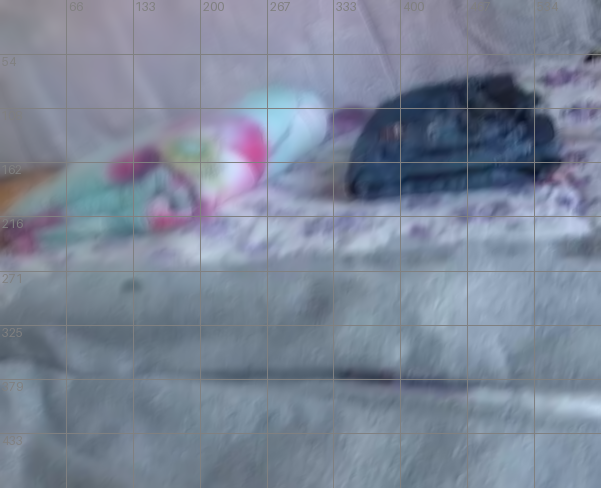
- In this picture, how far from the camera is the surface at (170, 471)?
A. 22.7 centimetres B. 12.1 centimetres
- A
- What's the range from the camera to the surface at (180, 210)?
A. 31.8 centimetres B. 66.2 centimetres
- B
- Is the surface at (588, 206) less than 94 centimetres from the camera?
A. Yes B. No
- A
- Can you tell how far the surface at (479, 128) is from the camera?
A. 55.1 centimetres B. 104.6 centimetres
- A
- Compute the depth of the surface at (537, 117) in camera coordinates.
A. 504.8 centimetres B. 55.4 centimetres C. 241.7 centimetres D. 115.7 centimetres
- B
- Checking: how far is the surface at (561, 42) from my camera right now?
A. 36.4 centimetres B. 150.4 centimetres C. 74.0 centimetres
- C
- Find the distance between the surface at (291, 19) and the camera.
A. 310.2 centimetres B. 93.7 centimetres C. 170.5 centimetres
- B
